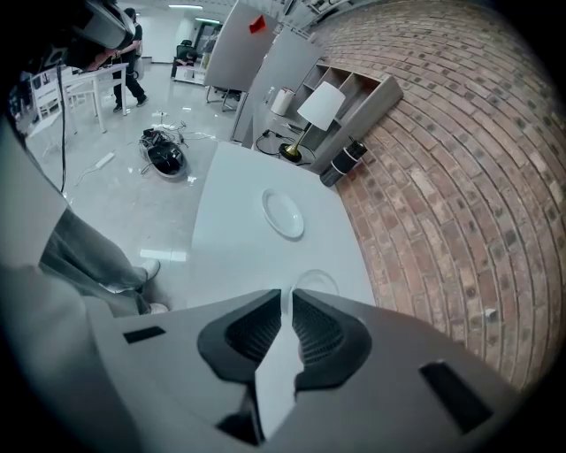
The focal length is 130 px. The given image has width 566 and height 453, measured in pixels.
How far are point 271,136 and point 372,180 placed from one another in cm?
56.7

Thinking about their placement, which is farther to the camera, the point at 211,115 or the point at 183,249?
the point at 211,115

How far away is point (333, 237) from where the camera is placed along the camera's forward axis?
470mm

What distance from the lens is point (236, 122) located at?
138.9 centimetres

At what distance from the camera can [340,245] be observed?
0.468m

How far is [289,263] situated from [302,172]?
0.428 metres

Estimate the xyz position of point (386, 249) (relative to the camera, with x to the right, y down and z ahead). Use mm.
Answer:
(380, 93, 428)

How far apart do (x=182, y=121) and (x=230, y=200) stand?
84.45 inches

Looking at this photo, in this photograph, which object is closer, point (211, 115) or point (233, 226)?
point (233, 226)

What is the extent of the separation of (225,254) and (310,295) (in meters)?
0.222

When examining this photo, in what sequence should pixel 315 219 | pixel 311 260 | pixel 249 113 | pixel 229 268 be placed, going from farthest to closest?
pixel 249 113 → pixel 315 219 → pixel 311 260 → pixel 229 268

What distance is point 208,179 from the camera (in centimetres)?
32.8

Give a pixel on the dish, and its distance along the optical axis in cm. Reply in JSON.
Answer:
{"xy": [284, 214], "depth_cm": 40.2}

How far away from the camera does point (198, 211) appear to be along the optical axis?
0.907ft

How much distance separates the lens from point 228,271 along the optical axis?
25.1cm

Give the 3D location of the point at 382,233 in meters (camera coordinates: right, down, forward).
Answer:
(0.377, 0.034, 0.449)

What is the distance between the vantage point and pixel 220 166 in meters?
0.368

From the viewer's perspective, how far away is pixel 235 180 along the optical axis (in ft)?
1.217

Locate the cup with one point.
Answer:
(316, 284)
